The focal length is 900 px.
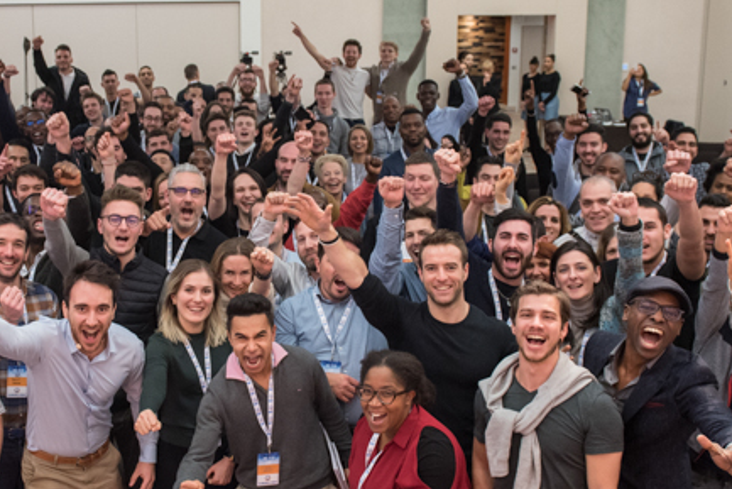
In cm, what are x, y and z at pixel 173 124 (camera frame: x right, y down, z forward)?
(-167, -104, 764)

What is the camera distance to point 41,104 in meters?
8.82

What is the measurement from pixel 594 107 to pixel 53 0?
333 inches

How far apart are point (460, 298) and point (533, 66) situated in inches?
461

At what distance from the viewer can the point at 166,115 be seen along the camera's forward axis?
7.65 metres

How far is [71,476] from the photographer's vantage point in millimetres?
3171

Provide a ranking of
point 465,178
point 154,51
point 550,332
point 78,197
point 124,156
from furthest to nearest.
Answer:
point 154,51 → point 465,178 → point 124,156 → point 78,197 → point 550,332

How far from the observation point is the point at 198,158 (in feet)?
18.2

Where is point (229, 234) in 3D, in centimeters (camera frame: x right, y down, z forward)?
(-76, -6, 496)

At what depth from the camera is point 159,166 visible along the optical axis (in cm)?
646

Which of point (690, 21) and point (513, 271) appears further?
point (690, 21)

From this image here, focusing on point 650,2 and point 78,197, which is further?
point 650,2

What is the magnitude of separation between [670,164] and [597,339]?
2.43 metres

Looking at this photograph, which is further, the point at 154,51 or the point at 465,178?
the point at 154,51

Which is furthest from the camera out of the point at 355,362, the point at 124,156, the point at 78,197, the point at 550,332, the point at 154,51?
the point at 154,51

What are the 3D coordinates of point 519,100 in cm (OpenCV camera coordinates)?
(240, -229, 1474)

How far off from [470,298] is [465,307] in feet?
1.84

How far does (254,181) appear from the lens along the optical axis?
4.99 m

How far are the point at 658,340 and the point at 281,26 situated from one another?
11.7 meters

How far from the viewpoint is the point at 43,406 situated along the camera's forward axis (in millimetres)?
3150

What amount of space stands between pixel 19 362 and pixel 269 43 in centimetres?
1103

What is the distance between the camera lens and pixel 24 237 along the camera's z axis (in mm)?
3475

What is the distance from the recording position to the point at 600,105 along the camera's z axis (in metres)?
14.5
